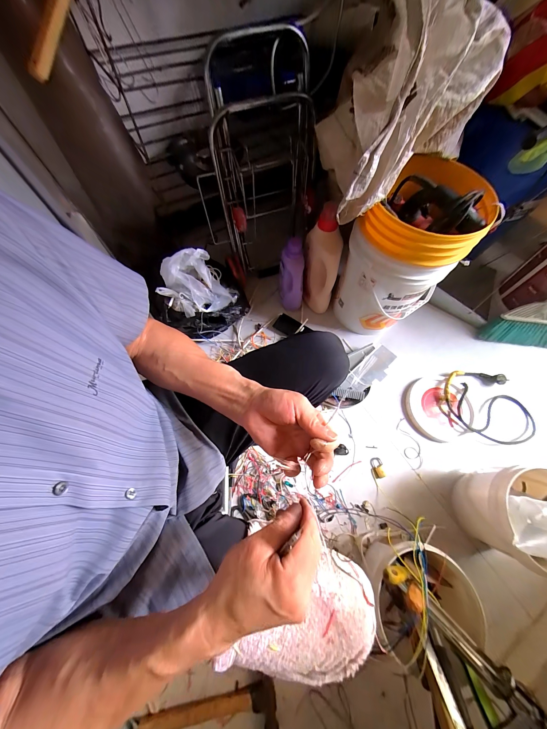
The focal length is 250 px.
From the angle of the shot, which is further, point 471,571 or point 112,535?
point 471,571

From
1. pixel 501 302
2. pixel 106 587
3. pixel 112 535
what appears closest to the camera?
pixel 112 535

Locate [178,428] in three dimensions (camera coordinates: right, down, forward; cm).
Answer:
(-15.3, 10.2, 39.6)

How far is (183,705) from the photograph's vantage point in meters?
0.557

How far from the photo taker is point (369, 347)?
0.902 metres

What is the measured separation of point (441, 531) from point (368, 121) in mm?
1009

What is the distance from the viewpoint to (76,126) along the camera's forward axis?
635mm

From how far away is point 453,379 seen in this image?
87.9 centimetres

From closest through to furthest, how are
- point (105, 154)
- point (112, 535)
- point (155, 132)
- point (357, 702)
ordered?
1. point (112, 535)
2. point (357, 702)
3. point (105, 154)
4. point (155, 132)

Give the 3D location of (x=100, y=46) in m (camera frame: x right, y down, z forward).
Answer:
(-0.344, -0.633, 0.490)

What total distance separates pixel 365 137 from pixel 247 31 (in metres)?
0.341

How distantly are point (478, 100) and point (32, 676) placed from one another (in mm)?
1046

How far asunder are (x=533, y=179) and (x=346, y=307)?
2.120 feet

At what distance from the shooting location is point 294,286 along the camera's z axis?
87.8 centimetres

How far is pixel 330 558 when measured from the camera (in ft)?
1.333

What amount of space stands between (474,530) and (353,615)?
522 mm

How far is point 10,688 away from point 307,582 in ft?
0.962

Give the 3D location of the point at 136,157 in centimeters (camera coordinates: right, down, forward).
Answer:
(-40.7, -61.2, 73.0)

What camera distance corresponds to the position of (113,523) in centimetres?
25.8

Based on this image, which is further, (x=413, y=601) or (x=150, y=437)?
(x=413, y=601)

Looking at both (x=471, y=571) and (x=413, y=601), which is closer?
(x=413, y=601)

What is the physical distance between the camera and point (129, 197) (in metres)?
0.746

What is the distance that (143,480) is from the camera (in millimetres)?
280
